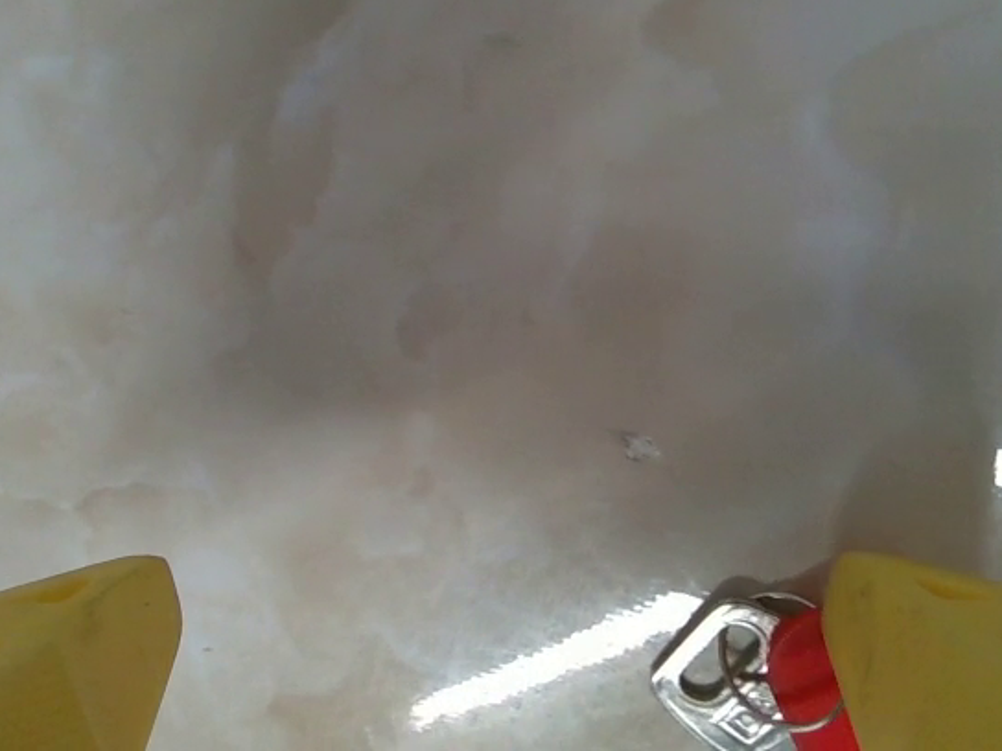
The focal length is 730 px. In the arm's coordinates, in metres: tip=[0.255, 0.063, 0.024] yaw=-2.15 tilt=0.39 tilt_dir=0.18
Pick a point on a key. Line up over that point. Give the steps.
Key: pixel (761, 674)
Going straight down, the gripper lands at: (531, 533)
Gap right in the image ≈ 0.034 m
Gap up in the image ≈ -0.017 m
Image right, in the arm's axes = (cos(yaw), sin(yaw)) = (cos(-2.15), sin(-2.15)) = (-0.547, -0.837)
Image up, in the arm's axes = (-sin(yaw), cos(yaw)) = (0.837, -0.547)
Move = gap right × image right + gap up × image up = 0.034 × (-0.547, -0.837) + (-0.017) × (0.837, -0.547) = (-0.033, -0.019) m
Target = tip + move = (0.255, 0.063) + (-0.033, -0.019) = (0.222, 0.044) m
Distance to move = √((-0.033)² + (-0.019)²) = 0.038 m
Lined up before moving (within 0.02 m)? 0.038 ≥ 0.02, so no
